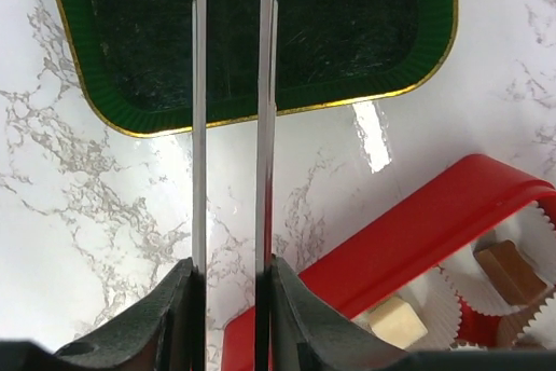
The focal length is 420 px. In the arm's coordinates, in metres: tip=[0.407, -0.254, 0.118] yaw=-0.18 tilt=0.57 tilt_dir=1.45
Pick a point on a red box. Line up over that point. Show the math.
Red box: at (482, 190)
Spot straight below the gripper: (239, 190)
Offset right in the image ≈ 0.120 m
Offset up in the image ≈ 0.012 m
Image right, in the arm's axes = (cos(yaw), sin(yaw)) = (cos(-0.18), sin(-0.18)) = (0.984, -0.179)
Image up, in the arm's axes = (-sin(yaw), cos(yaw)) = (0.179, 0.984)
Move = offset right · image right + offset up · image up = 0.120 · (0.984, -0.179) + 0.012 · (0.179, 0.984) = (0.120, -0.010) m
Target = tip + move = (0.407, -0.254) + (0.120, -0.010) = (0.527, -0.264) m
Length of the move = √(0.120² + (-0.010)²) = 0.120 m
Lined up before the move (within 0.02 m)? 0.120 ≥ 0.02, so no
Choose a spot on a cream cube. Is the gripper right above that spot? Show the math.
Cream cube: at (395, 323)
Spot straight below the gripper: (239, 190)
Offset right in the image ≈ 0.096 m
Offset up in the image ≈ -0.078 m
Image right, in the arm's axes = (cos(yaw), sin(yaw)) = (cos(-0.18), sin(-0.18)) = (0.984, -0.179)
Image up, in the arm's axes = (-sin(yaw), cos(yaw)) = (0.179, 0.984)
Move = offset right · image right + offset up · image up = 0.096 · (0.984, -0.179) + (-0.078) · (0.179, 0.984) = (0.081, -0.094) m
Target = tip + move = (0.407, -0.254) + (0.081, -0.094) = (0.488, -0.348) m
Length of the move = √(0.081² + (-0.094)²) = 0.124 m
Lined up (within 0.02 m)? 0.124 ≥ 0.02, so no
